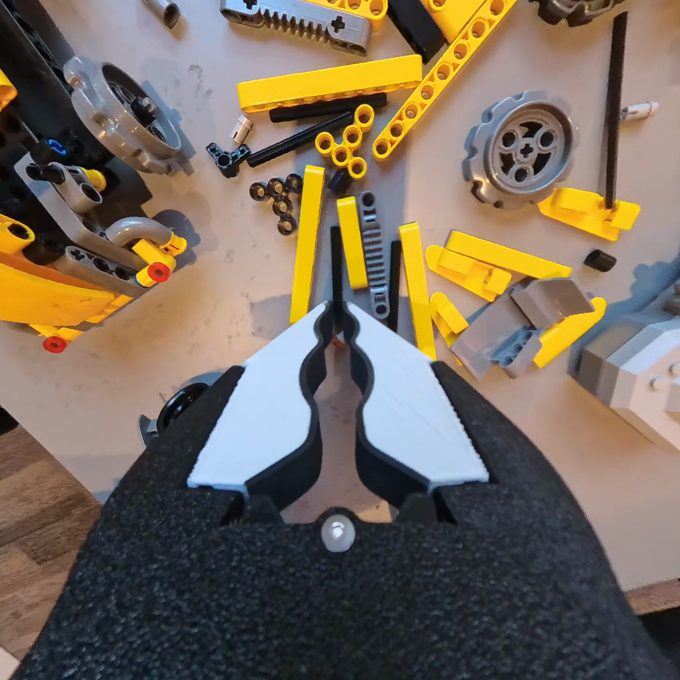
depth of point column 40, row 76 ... 10.6 centimetres
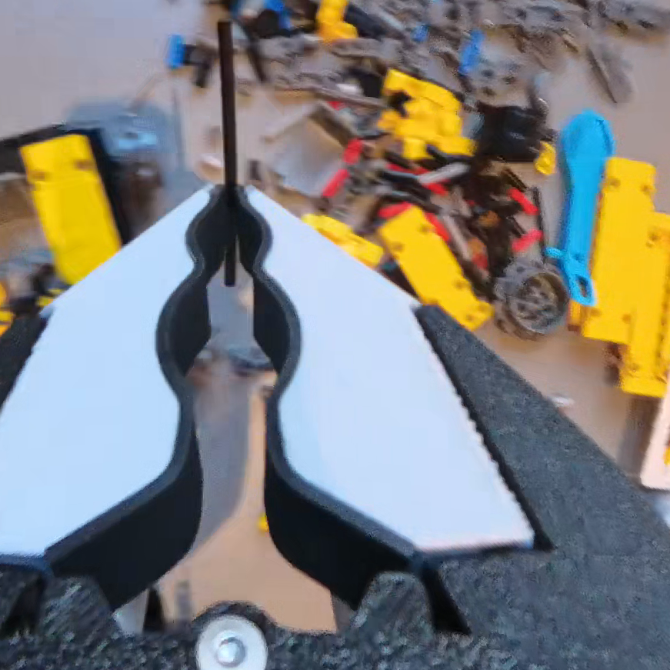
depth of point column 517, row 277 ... 31.6 centimetres
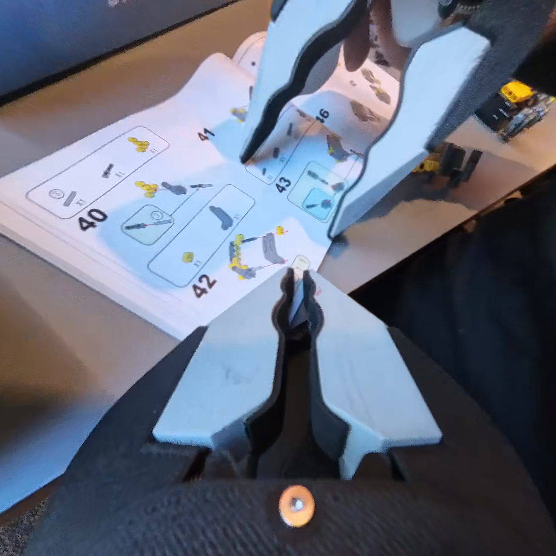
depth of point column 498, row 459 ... 5.4 centimetres
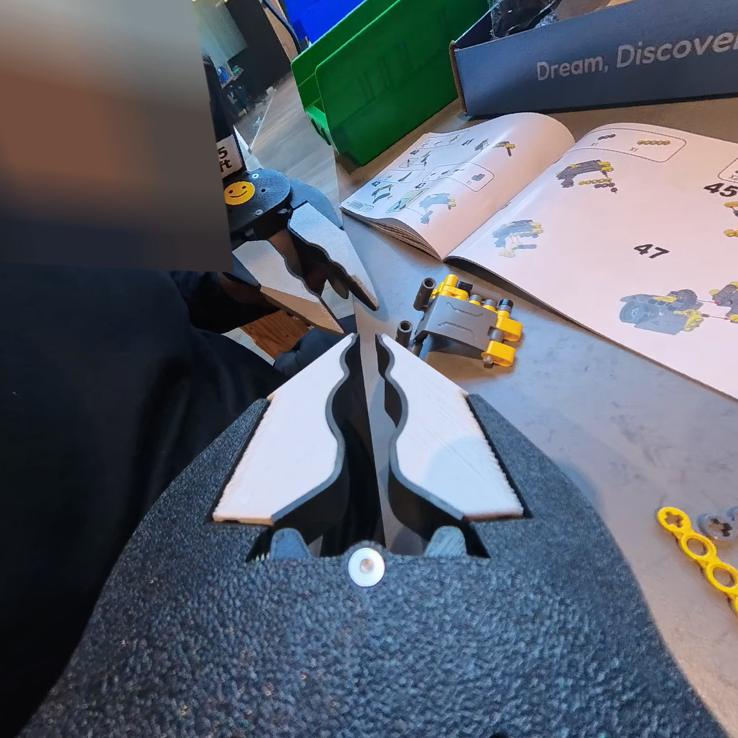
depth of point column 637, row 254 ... 15.3 centimetres
